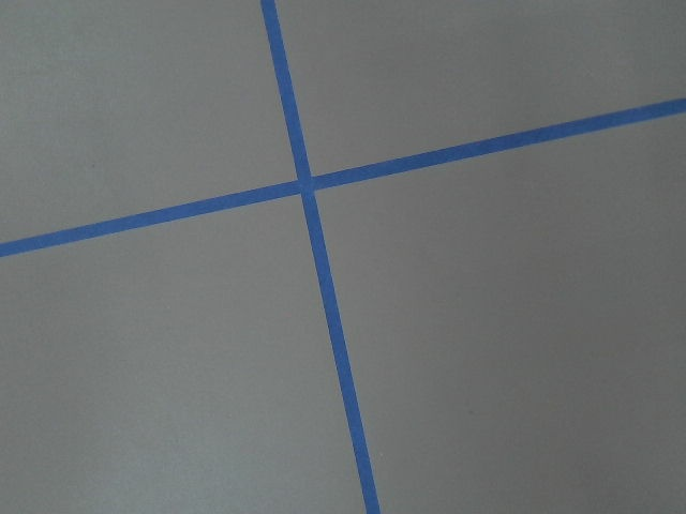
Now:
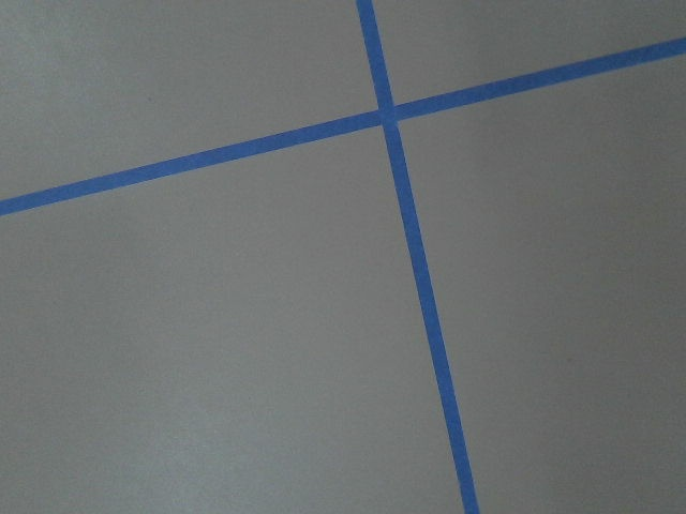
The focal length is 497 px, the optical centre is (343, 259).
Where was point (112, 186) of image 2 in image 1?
[56, 243]
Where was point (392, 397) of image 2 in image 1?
[309, 444]
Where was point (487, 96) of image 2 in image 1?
[394, 170]
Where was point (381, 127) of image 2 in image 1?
[299, 196]
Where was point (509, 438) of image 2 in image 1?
[417, 485]
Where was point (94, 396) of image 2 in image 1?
[34, 436]
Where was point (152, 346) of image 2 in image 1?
[88, 390]
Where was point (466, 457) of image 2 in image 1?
[377, 503]
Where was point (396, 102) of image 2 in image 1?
[313, 173]
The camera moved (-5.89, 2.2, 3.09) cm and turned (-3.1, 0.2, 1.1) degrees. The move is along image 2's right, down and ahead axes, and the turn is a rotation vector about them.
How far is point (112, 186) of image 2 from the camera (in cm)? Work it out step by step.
In image 1: (56, 243)
Lens distortion: small
Corrected for the turn = (56, 243) rotated by (3.1, -0.2, -1.1) degrees = (52, 222)
Disparity in x = 52 - 112 = -60 px
Pixels from centre = 52 - 343 = -291 px
Depth = (focal length · move right - pixels from centre · move ahead) / disparity = (497 · (-5.89) - (-291) · 3.09) / (-60) = (-2927.33 - (-899.19)) / (-60) = -2028.14 / (-60) = 33.8 cm
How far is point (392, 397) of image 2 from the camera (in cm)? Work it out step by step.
In image 1: (309, 444)
Lens distortion: small
Corrected for the turn = (309, 444) rotated by (3.1, -0.2, -1.1) degrees = (311, 415)
Disparity in x = 311 - 392 = -81 px
Pixels from centre = 311 - 343 = -32 px
Depth = (focal length · move right - pixels from centre · move ahead) / disparity = (497 · (-5.89) - (-32) · 3.09) / (-81) = (-2927.33 - (-98.88)) / (-81) = -2828.45 / (-81) = 34.9 cm
